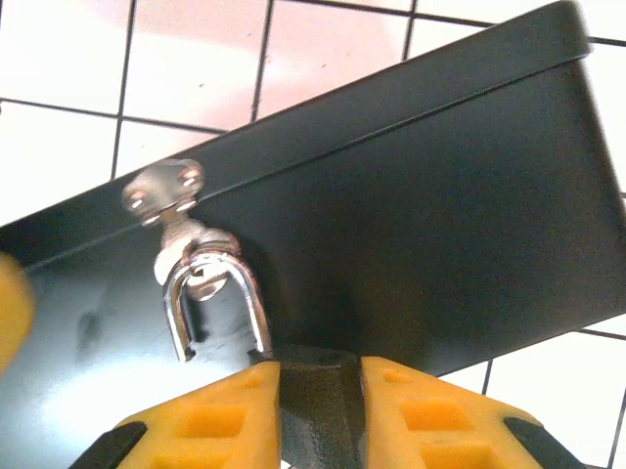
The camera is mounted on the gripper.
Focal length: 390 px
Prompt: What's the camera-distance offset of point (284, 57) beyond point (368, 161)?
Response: Estimated 6.8in.

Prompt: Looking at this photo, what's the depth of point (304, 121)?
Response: It's roughly 4.0in from the lens.

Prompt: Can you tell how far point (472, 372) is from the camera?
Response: The camera is 11.1in from point (472, 372).

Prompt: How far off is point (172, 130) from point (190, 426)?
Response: I'd say 10.0in.

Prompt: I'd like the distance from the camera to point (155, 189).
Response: That's 4.2in.

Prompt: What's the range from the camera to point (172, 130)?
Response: Point (172, 130) sits about 11.1in away.

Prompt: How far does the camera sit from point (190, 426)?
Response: About 2.7in.

